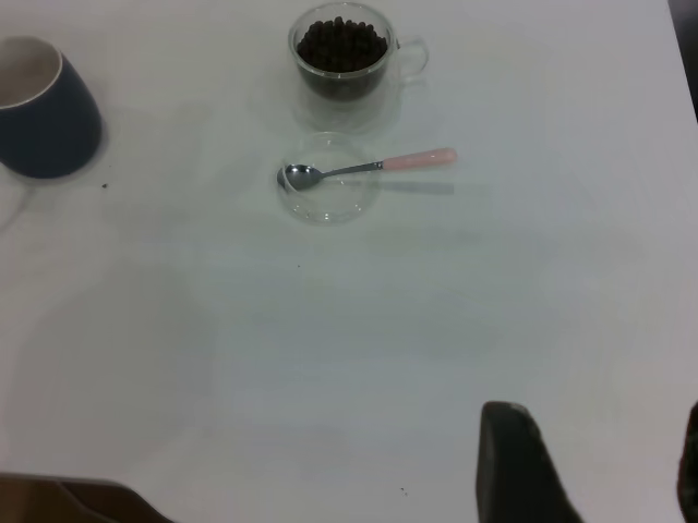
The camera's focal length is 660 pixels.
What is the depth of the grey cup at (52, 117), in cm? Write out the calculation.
Actual span ≈ 10.7 cm
Edges: (52, 45), (52, 179)
Apparent span = 179 − 45 = 134 px
Depth = focal length × actual span ÷ apparent span = 660 × 10.7 ÷ 134 = 52.7 cm
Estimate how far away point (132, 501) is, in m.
0.446
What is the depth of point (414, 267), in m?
0.524
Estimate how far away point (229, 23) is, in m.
0.658
